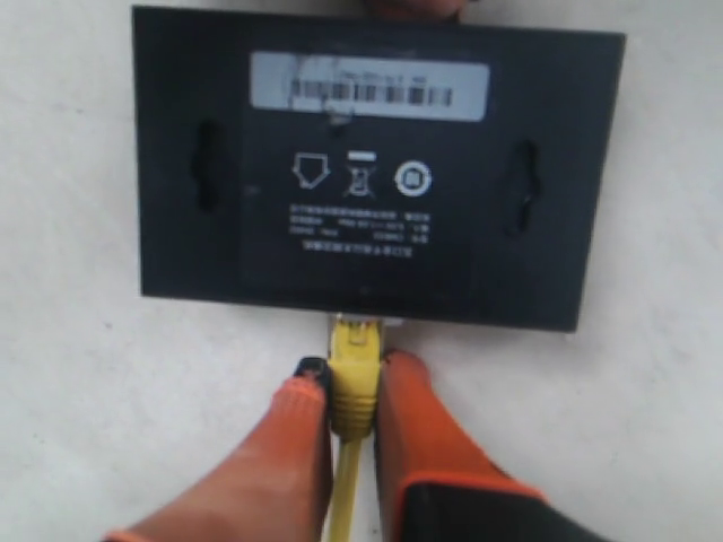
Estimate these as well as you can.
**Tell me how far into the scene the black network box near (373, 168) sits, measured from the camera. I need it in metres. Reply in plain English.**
From the viewpoint of this photo, the black network box near (373, 168) is 0.096m away.

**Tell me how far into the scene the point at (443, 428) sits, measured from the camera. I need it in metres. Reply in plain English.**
From the viewpoint of this photo, the point at (443, 428) is 0.087m away.

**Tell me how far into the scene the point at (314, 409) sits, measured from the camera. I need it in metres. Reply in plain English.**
From the viewpoint of this photo, the point at (314, 409) is 0.092m away.

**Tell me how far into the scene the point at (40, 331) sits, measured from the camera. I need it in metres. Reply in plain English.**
From the viewpoint of this photo, the point at (40, 331) is 0.138m away.

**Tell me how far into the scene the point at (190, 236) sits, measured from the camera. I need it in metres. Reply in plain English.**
From the viewpoint of this photo, the point at (190, 236) is 0.101m away.

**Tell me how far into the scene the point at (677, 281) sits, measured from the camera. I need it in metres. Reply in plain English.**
From the viewpoint of this photo, the point at (677, 281) is 0.124m away.

